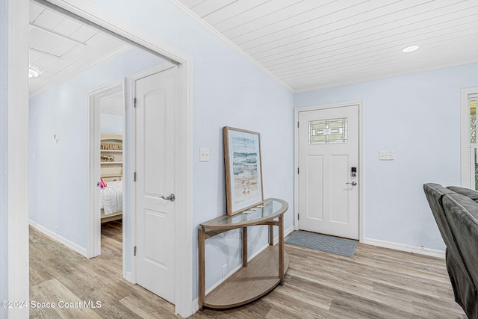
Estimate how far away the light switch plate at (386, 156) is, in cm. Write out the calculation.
Edges: (378, 155), (394, 155)
Physical span ≈ 21.8 cm
Span in the image = 394 − 378 = 16 px
Focal length ≈ 230 px
Depth = focal length × physical span ÷ span in the image = 230 × 21.8 ÷ 16 = 313.4 cm
